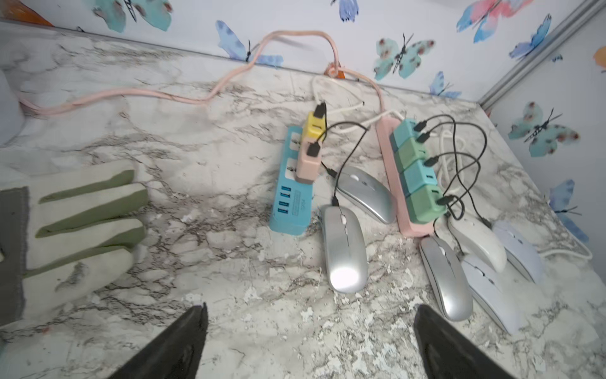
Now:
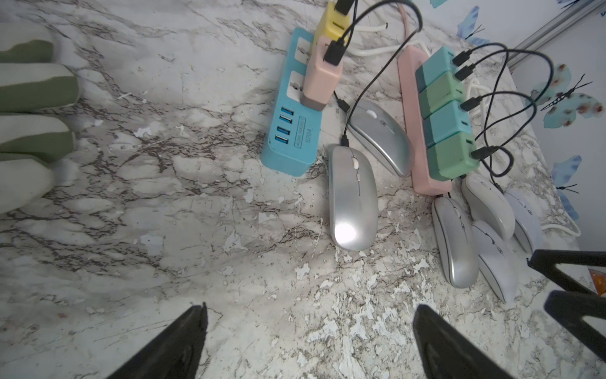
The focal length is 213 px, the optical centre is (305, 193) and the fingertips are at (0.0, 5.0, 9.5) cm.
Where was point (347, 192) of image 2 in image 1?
[337, 244]
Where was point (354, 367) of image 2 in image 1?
out of view
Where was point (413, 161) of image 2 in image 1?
[396, 209]
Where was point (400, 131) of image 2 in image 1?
[381, 187]
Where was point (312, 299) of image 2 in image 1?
[317, 339]
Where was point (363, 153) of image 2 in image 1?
[350, 209]
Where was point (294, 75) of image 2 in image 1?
[290, 160]
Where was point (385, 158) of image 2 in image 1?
[370, 211]
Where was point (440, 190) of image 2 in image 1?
[422, 232]
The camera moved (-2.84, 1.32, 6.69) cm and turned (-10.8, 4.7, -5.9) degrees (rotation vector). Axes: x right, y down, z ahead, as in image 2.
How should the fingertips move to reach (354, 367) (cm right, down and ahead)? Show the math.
Same point in image 1: out of view, so can't triangulate
Estimated depth: about 20.0 cm
Right of the camera: about 4.6 cm
Down from the camera: about 15.4 cm
Offset = (right, down, depth) - fingertips = (4.6, 15.4, 20.0) - (0.0, 5.0, 9.5) = (4.6, 10.4, 10.5) cm
Would the fingertips close on that exact spot? no
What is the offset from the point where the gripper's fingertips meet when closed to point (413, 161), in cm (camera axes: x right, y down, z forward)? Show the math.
Same point in image 1: (396, 209)
Lens distortion: small
Corrected for the turn = (396, 209) rotated by (10.8, -4.7, 5.9) degrees = (376, 177)
Parallax in x = 376 - 413 = -37 px
Pixels from centre = 376 - 305 = 71 px
Depth = (focal length * move right - pixels from centre * move ahead) / parallax = (213 * (-2.84) - 71 * 6.69) / (-37) = (-604.92 - 474.99) / (-37) = -1079.91 / (-37) = 29.2 cm
Right of the camera: about 14.8 cm
Down from the camera: about -4.0 cm
Offset = (right, down, depth) - fingertips = (14.8, -4.0, 29.2) - (0.0, 5.0, 9.5) = (14.8, -9.0, 19.7) cm
Would the fingertips close on that exact spot? no
